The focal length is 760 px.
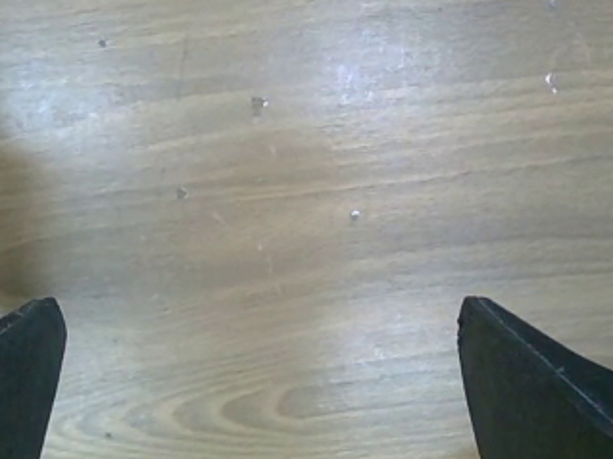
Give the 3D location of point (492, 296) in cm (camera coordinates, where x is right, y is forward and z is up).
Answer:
(7.7, 31.5, -2.8)

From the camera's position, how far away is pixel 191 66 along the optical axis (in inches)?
11.84

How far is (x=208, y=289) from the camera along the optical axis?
0.312 meters

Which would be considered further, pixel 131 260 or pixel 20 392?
pixel 131 260

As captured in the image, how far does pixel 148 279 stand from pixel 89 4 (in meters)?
0.113

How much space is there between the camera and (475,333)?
137mm

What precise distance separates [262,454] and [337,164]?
12.7 centimetres

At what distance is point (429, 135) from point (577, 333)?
0.340ft

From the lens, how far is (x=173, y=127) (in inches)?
11.96

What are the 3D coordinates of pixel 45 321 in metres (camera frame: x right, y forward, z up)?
(-0.048, 0.138, -0.017)

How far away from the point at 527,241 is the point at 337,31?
4.54 inches

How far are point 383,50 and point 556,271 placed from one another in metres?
0.115

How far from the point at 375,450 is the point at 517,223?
0.369 feet

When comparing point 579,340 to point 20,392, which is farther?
point 579,340

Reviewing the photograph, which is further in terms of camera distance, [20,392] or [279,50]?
[279,50]

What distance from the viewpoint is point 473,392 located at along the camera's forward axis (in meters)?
0.138

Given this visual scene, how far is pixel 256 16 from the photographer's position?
0.299m

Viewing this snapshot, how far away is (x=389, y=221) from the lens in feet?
1.018

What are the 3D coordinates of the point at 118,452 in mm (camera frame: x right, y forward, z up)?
(-80, 321, -95)

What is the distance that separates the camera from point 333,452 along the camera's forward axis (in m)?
0.323

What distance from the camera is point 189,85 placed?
0.302m
